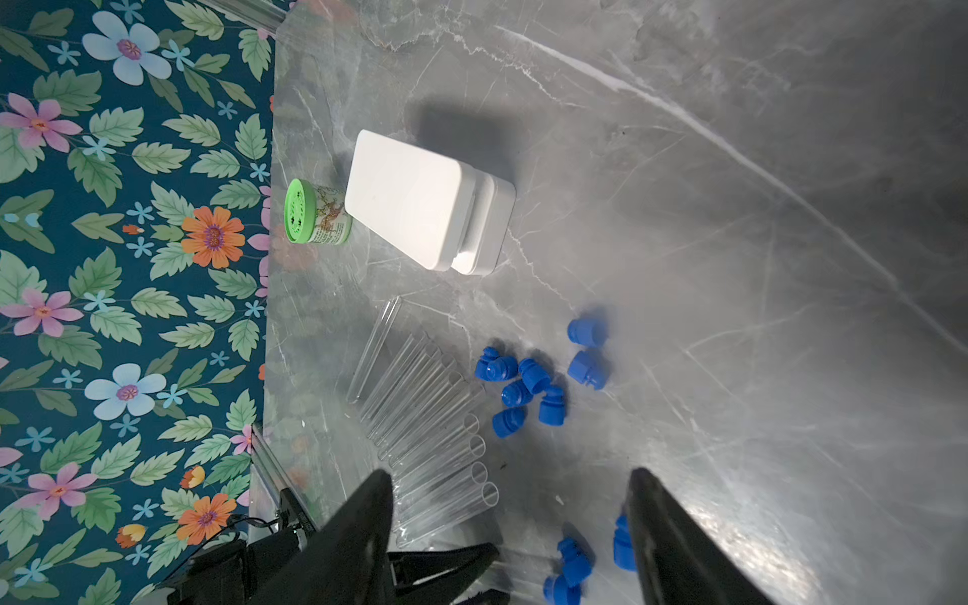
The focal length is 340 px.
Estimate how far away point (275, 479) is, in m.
0.599
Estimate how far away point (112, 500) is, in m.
0.581
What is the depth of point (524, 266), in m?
0.234
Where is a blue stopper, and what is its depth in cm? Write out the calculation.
Location: (586, 330)
Endpoints: (567, 328), (607, 335)
Size in the image = √((607 - 567)² + (335 - 328)²) = 41 px
True size ≈ 2.3 cm
Depth = focal length × true size / size in the image = 340 × 2.3 / 41 = 19.1 cm
